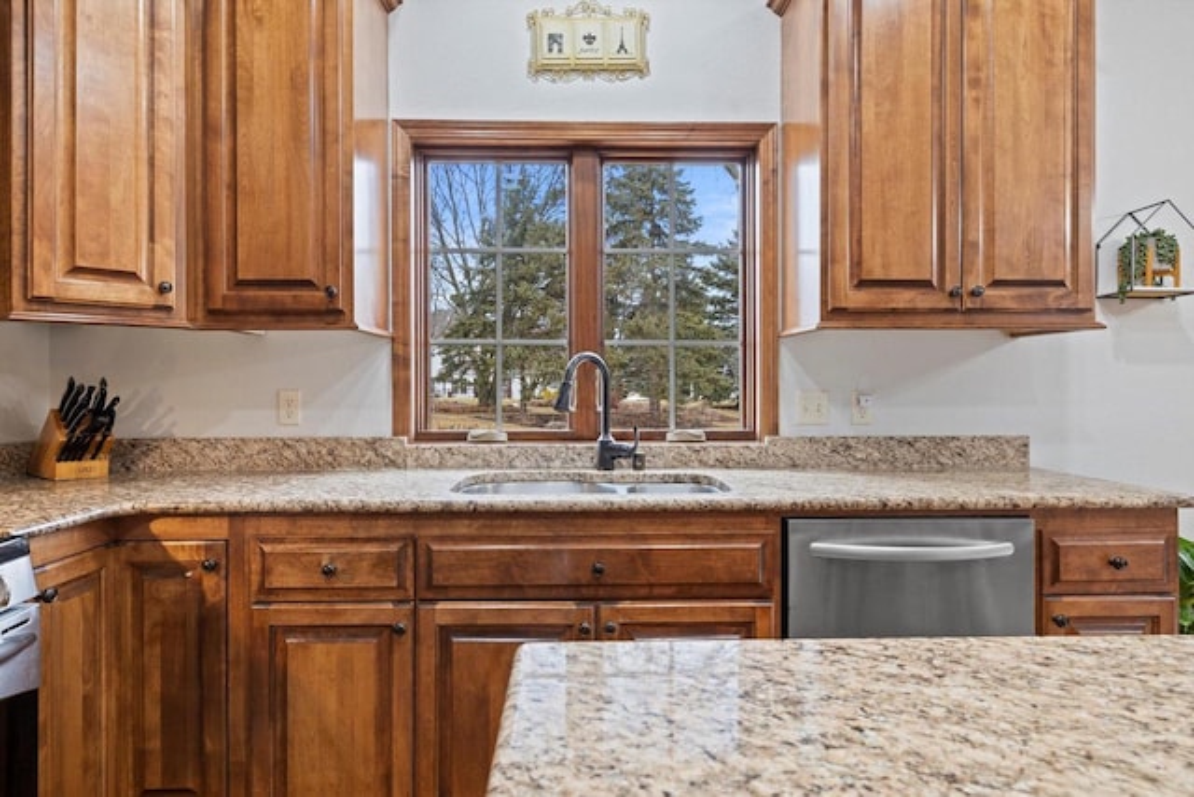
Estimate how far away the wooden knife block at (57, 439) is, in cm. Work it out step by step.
Edge pixels: (35, 444), (113, 444)
True size: about 23.0 cm
Size in pixels = 113 - 35 = 78 px
Focal length: about 740 px
Depth = focal length * true size / size in pixels = 740 * 23.0 / 78 = 218.2 cm
